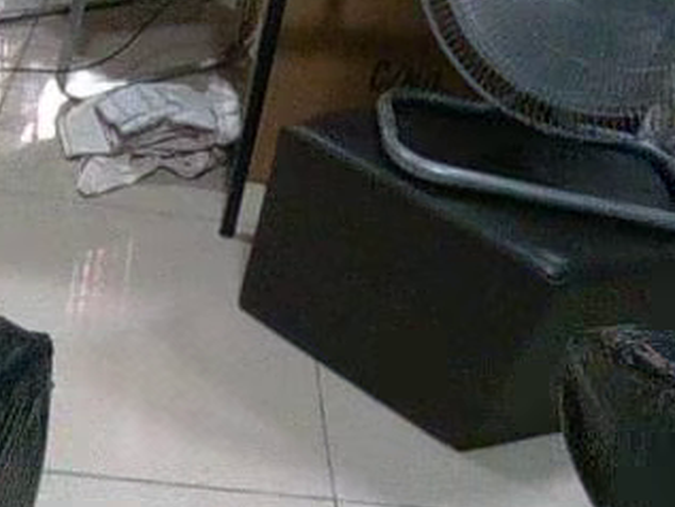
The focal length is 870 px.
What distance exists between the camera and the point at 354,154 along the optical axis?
3.252ft

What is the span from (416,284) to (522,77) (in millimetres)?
248

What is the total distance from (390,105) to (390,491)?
1.490ft

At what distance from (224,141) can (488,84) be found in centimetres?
53.7

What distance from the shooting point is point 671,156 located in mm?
1148

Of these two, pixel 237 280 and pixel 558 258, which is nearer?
pixel 558 258

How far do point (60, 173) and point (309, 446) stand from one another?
2.029 ft

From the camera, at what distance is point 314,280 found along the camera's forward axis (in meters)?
1.078

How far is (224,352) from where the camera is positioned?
3.623 feet

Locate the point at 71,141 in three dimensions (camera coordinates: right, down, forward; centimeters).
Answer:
(-43.4, -18.1, 138.4)

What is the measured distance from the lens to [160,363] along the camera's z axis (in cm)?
106.3

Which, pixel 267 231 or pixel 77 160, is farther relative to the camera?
pixel 77 160

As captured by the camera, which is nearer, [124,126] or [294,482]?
[294,482]

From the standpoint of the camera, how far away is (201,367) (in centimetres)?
107.4

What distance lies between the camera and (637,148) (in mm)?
1144

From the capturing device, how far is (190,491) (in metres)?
0.926

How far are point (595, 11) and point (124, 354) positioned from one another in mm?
654

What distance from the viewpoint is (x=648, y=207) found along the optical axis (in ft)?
3.296

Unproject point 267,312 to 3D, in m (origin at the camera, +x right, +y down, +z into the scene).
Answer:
(-0.095, 0.079, 1.148)

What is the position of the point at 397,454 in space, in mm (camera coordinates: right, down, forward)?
(69, 242, 1045)

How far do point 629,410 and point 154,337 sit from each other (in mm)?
1042
